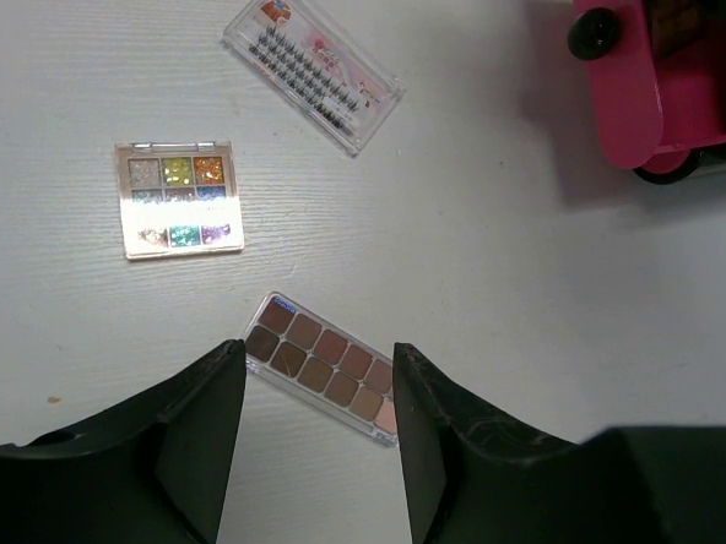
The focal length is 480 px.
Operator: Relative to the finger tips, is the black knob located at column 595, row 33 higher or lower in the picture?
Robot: Higher.
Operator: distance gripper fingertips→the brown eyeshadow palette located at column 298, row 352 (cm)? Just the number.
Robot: 17.1
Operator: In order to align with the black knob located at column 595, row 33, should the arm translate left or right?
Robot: right
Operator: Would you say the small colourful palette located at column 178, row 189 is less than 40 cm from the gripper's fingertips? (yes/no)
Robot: Yes.
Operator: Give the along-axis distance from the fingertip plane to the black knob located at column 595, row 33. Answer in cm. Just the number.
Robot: 24.1
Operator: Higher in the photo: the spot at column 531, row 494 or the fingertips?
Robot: The fingertips.
